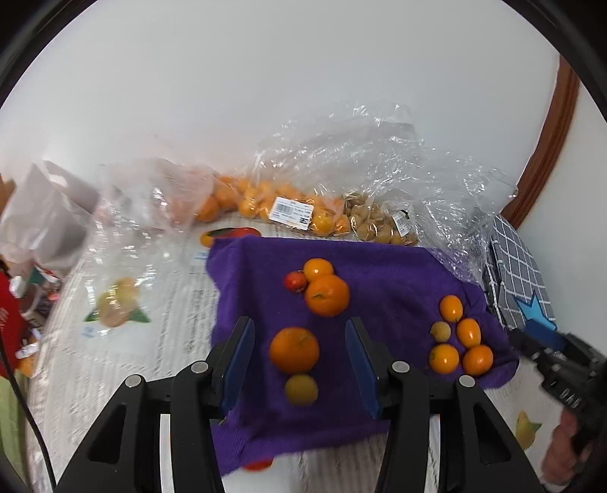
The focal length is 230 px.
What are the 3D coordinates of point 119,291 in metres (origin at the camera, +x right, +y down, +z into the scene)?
(-0.201, 0.031, 0.201)

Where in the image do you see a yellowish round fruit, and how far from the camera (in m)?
(301,389), 0.160 m

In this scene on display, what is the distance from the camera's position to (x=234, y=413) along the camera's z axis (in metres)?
0.13

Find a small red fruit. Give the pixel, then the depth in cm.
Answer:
[296, 281], 24.5 cm

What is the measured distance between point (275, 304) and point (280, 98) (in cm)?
30.0

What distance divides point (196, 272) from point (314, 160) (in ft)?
0.79

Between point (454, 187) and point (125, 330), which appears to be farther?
point (454, 187)

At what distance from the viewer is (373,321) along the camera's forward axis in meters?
0.24

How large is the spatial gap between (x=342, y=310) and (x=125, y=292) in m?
0.24

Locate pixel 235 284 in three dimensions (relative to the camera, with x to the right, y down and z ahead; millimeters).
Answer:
(-60, 20, 210)

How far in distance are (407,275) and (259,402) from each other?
0.821 ft

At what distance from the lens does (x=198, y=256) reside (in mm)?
270

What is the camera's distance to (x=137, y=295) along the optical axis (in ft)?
0.70

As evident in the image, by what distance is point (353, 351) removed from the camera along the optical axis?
9.6 cm

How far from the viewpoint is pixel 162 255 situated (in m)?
0.25

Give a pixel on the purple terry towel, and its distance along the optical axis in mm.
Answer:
(387, 273), 300 mm

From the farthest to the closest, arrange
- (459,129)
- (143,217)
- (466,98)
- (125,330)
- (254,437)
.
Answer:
(459,129)
(466,98)
(143,217)
(125,330)
(254,437)

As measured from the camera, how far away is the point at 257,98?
288 millimetres

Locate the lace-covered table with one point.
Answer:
(114, 341)

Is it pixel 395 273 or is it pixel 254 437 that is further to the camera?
pixel 395 273

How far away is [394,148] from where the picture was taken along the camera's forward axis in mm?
323
